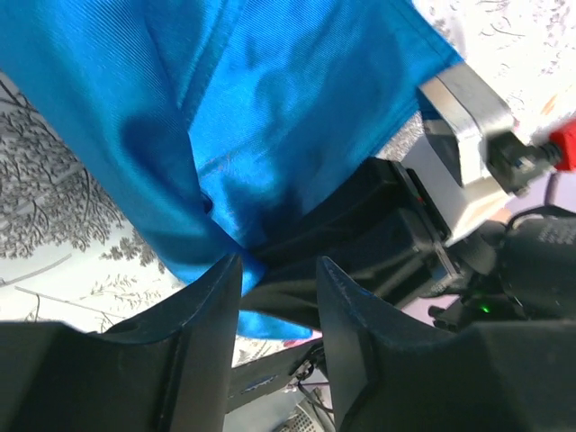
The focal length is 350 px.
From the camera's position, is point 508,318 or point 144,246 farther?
point 508,318

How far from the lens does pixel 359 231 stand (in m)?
0.199

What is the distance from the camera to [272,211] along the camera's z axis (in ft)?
0.702

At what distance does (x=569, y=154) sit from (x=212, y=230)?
149mm

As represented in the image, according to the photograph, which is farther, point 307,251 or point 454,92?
point 307,251

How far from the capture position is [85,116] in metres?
0.097

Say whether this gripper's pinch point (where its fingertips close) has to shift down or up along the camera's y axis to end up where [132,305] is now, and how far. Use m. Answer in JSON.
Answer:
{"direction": "down", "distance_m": 0.029}

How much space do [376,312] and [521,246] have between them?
0.534 ft

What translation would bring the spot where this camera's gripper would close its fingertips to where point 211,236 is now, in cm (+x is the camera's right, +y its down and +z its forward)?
(-3.1, -1.0, 1.3)

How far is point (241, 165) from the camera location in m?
0.173

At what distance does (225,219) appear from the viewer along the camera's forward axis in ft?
0.623

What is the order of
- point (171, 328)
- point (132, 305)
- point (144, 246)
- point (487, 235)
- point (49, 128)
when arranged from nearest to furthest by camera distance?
point (171, 328) → point (49, 128) → point (144, 246) → point (132, 305) → point (487, 235)

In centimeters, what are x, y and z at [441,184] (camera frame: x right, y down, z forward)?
(8.2, -1.8, 17.9)

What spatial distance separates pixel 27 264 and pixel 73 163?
0.046 meters

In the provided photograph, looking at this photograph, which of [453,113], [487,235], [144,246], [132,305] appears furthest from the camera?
[487,235]

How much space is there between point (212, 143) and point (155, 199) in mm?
39

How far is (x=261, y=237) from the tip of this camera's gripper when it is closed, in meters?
0.071

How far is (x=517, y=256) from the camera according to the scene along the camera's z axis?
0.201 meters

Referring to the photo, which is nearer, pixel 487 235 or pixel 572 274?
pixel 572 274

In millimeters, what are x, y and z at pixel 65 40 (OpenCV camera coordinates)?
(-51, -42, 83)

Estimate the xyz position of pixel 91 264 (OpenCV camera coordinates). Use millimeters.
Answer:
(-83, 20, 153)

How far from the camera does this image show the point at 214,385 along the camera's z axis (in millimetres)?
91

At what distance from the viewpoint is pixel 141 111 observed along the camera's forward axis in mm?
106

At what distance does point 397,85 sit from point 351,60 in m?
0.048

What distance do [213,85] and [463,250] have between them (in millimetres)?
159

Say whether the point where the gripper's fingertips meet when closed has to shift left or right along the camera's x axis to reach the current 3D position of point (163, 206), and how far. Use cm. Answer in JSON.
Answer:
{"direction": "left", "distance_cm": 4.2}

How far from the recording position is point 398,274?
17.7cm
